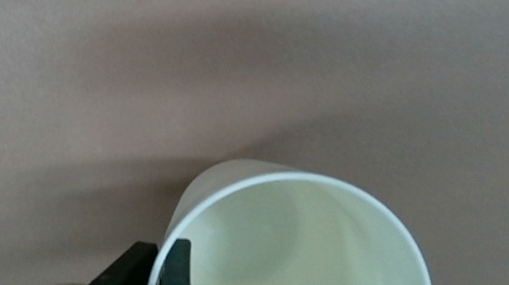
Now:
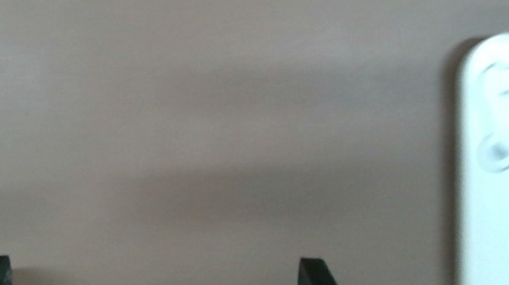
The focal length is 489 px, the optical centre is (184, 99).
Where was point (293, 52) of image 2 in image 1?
out of view
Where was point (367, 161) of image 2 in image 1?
out of view
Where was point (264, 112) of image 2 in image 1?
out of view
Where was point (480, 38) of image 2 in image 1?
out of view
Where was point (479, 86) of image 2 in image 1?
out of view
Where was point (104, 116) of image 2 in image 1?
out of view
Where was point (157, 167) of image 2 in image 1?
out of view
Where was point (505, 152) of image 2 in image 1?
out of view
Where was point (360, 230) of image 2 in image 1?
out of view
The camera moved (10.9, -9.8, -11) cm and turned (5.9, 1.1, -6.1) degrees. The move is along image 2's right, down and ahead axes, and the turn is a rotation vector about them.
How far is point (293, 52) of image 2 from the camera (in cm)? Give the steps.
Same point in image 1: out of view, so can't triangulate
Depth by eye ≈ 35.6 cm
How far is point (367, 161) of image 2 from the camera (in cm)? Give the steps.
Same point in image 1: out of view, so can't triangulate
Depth by eye ≈ 36.8 cm
